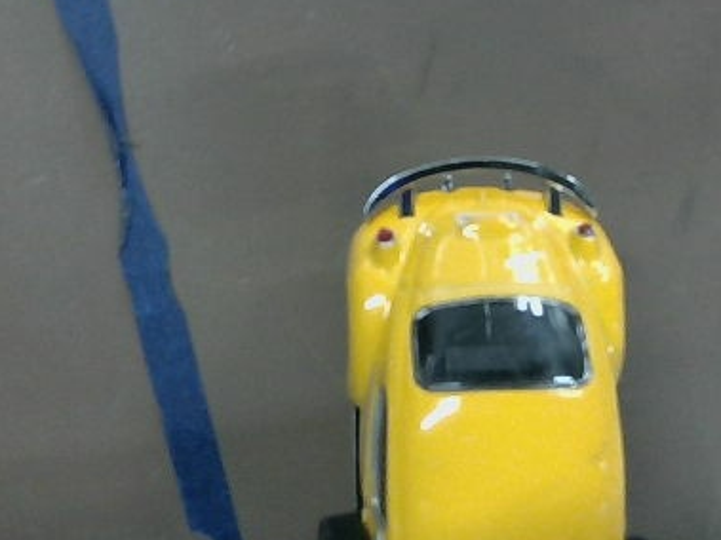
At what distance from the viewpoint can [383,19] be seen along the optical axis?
18.0cm

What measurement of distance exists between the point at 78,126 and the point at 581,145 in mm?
104

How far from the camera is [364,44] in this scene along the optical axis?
18.1 cm

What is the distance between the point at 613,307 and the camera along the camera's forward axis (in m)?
0.150

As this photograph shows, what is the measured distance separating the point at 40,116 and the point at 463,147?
0.086 m

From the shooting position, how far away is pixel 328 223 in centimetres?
18.6

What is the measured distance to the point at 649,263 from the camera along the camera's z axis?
0.190 m

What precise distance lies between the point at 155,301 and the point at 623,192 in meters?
0.102

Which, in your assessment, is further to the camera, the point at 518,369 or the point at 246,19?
the point at 246,19

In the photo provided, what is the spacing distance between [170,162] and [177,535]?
3.14 inches

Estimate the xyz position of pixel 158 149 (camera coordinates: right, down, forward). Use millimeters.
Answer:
(-41, -25, 182)

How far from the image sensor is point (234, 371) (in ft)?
0.622

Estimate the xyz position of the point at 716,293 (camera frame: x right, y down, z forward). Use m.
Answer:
(0.080, 0.005, 0.192)

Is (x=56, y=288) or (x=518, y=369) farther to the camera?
(x=56, y=288)

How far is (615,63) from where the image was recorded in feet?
0.602

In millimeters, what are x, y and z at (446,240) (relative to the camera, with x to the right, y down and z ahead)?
(14, -5, 146)

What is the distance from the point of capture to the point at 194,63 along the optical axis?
180mm

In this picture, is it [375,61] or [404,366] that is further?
[375,61]

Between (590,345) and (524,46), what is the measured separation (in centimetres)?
7.3

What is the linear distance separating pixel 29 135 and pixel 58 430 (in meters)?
0.061

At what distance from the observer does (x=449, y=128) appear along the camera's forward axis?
0.184 metres
